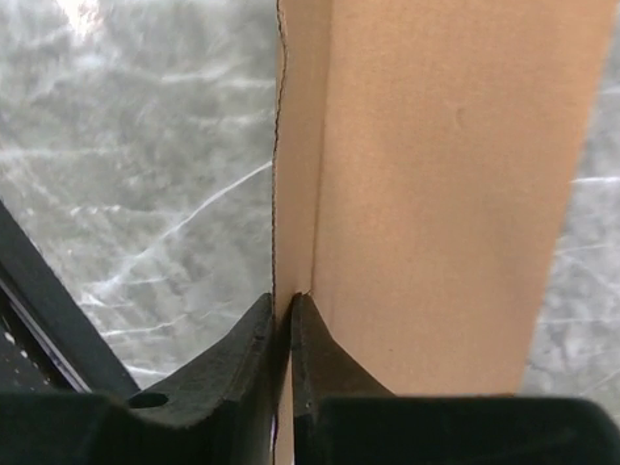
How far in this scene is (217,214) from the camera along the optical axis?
0.22 metres

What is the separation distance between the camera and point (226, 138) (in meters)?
0.21

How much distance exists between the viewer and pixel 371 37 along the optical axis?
0.17 metres

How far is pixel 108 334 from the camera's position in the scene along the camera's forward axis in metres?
0.24

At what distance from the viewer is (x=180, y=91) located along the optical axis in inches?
7.92

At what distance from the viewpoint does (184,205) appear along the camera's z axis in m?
0.22

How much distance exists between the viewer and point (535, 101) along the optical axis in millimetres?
186

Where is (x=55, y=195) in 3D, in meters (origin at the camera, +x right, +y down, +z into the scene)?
(-0.104, -0.015, 0.210)

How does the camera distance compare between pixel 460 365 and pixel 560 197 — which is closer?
pixel 560 197

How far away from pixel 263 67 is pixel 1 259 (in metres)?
0.14

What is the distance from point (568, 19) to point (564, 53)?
11 millimetres

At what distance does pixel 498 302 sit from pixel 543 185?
2.00 inches

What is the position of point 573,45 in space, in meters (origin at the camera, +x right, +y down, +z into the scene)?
(0.092, -0.065, 0.181)

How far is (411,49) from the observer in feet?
0.58

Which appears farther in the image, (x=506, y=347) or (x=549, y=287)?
(x=549, y=287)

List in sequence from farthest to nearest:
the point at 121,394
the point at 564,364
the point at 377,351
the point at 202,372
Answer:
the point at 564,364, the point at 121,394, the point at 377,351, the point at 202,372

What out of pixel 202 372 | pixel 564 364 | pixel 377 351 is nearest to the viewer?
pixel 202 372

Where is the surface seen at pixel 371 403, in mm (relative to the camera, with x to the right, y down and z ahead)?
(4, 11, 34)

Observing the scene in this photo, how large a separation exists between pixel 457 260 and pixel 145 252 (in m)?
0.13

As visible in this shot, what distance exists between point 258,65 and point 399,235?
0.09m

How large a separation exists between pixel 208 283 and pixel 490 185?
4.99 inches

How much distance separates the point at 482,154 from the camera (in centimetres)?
19.1

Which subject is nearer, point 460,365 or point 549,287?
point 460,365
